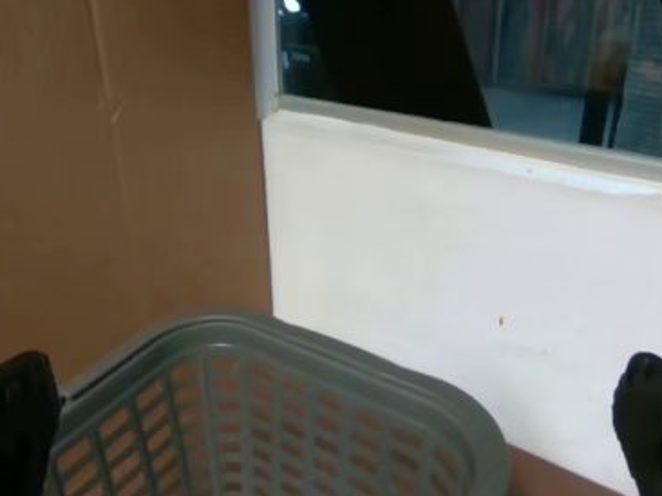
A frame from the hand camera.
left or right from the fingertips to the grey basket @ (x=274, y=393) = left
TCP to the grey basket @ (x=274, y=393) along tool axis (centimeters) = 29.2
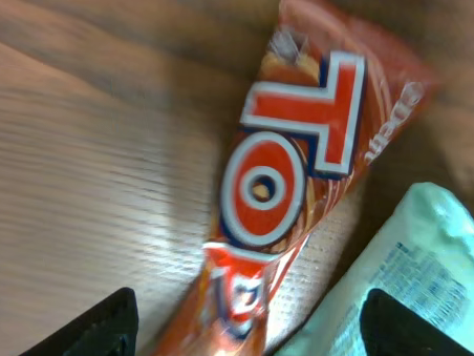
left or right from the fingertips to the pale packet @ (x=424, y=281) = right
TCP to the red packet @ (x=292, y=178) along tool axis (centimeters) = 1.7
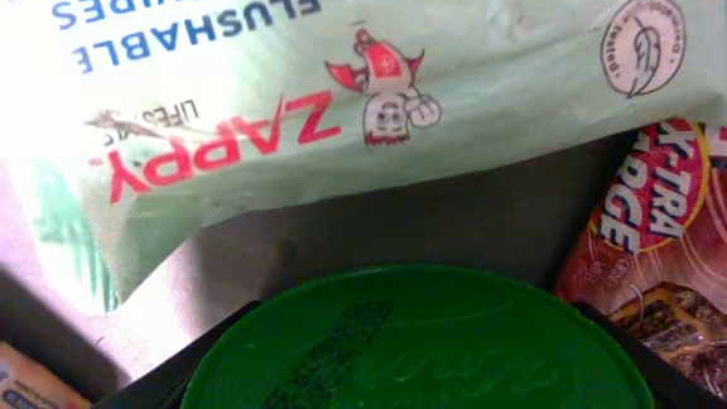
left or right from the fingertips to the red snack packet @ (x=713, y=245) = right
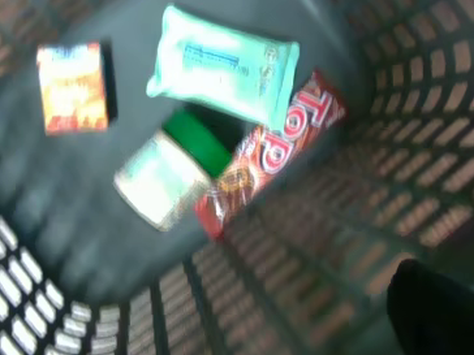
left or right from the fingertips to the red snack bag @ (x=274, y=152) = right
